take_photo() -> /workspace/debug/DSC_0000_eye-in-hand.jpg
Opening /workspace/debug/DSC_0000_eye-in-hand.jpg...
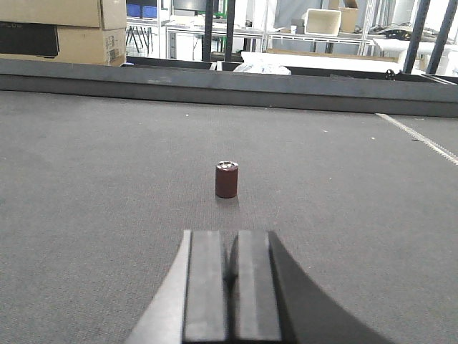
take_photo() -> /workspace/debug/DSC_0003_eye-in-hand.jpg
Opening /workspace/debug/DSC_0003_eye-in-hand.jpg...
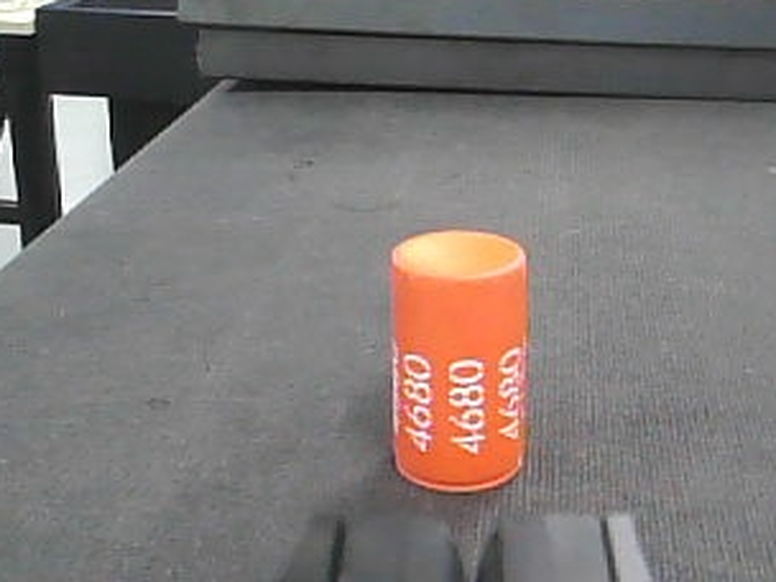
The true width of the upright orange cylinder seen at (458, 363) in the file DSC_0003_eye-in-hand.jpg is 45 mm.
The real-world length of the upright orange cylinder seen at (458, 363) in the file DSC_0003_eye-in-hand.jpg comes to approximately 88 mm.
